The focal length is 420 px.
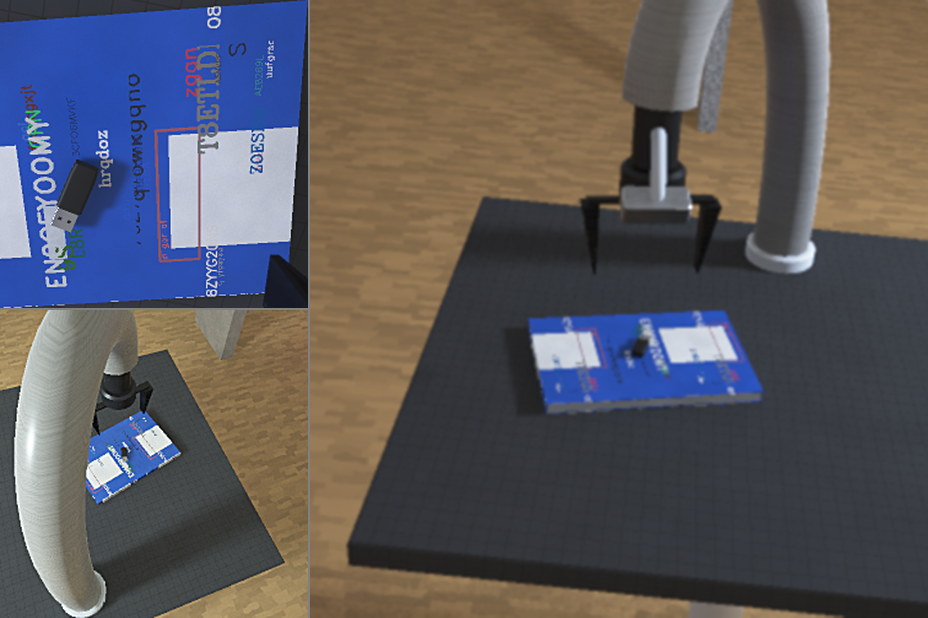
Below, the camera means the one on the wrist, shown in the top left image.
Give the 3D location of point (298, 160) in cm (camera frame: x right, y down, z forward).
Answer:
(8.1, 0.4, 24.8)

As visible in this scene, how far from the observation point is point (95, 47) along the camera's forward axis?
20.5 centimetres

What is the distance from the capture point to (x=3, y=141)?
21.3cm

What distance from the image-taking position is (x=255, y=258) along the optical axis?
24.7 centimetres

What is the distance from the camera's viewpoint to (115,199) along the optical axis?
0.23 m

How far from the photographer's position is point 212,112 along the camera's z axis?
0.724ft

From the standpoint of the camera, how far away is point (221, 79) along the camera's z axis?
0.711ft

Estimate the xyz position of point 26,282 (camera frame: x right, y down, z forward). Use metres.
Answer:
(-0.075, 0.076, 0.236)

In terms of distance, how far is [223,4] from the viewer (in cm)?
22.0

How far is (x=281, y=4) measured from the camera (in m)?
0.21

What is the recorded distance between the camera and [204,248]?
24.2cm

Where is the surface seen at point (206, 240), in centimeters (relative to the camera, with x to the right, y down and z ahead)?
(3.0, 4.9, 24.1)
